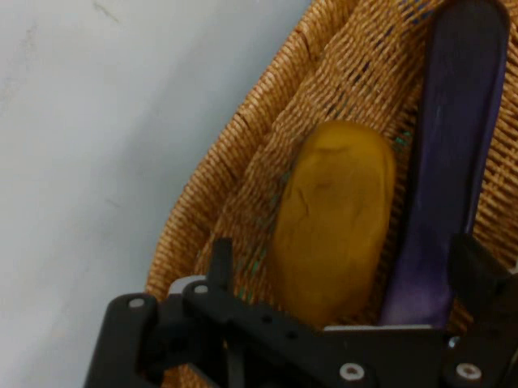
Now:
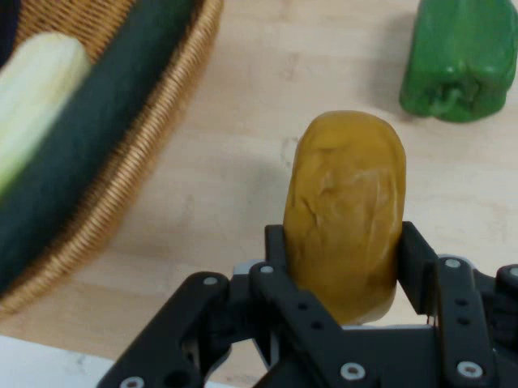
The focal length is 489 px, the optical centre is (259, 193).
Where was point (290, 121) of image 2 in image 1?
out of view
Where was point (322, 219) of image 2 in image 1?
moved
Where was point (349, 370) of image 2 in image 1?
on the gripper
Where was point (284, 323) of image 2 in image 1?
on the gripper
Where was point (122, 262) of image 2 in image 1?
out of view
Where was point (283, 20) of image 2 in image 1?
out of view
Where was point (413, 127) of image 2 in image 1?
out of view
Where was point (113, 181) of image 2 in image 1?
out of view
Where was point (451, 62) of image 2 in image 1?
out of view
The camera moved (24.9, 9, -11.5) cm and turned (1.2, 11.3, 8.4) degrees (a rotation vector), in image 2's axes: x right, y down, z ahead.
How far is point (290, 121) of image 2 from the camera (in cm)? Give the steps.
Same point in image 1: out of view, so can't triangulate
Depth ≈ 34.7 cm
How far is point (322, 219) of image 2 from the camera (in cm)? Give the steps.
Same point in image 1: it moved, so can't triangulate
Depth ≈ 17.2 cm
